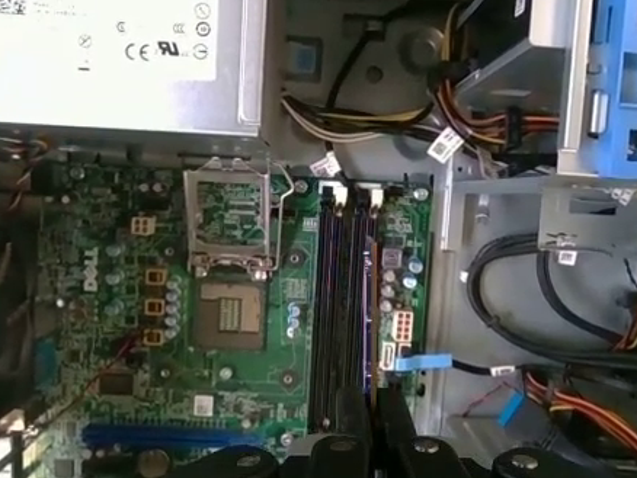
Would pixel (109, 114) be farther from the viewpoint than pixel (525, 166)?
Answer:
No
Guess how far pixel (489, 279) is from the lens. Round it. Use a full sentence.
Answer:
The range from the camera to pixel (489, 279) is 36 centimetres.
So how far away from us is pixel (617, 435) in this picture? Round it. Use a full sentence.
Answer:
Pixel (617, 435) appears at a camera distance of 29 centimetres.
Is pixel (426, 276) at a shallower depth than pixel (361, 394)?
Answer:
No
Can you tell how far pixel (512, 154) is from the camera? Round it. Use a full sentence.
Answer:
Measured from the camera, pixel (512, 154) is 33 centimetres away.
